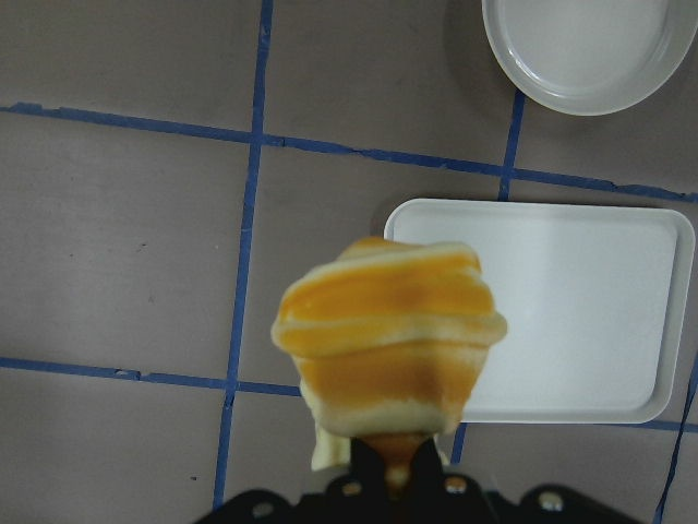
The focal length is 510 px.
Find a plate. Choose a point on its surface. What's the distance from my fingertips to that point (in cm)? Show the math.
Where the fingertips would meet: pixel (388, 444), depth ≈ 16.0 cm
Plate: pixel (587, 281), depth ≈ 50.7 cm
Ahead = object depth − fingertip depth = 50.7 − 16.0 = 34.7 cm
Right of the fingertips ≈ 22.4 cm
Down from the fingertips ≈ -3.9 cm
Distance = √(ahead² + right² + down²) = √(34.7² + 22.4² + (-3.9)²) = 41.5 cm
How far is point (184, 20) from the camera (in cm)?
44.4
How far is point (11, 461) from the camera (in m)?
0.502
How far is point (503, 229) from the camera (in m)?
0.491
